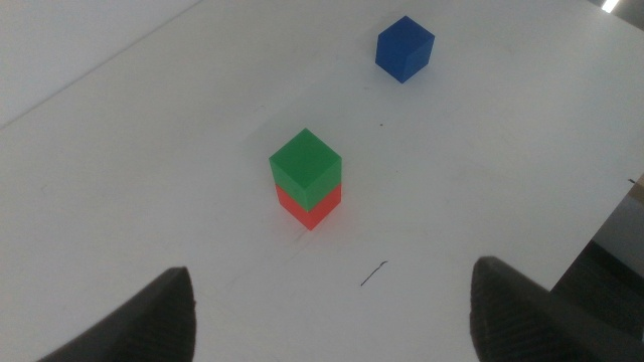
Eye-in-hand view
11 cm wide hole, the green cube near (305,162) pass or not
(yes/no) yes
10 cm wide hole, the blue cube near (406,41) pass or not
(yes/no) yes
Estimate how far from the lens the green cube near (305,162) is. Roughly 42.7 cm from the viewpoint.
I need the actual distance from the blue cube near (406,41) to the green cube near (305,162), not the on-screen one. They're about 24.6 cm apart.
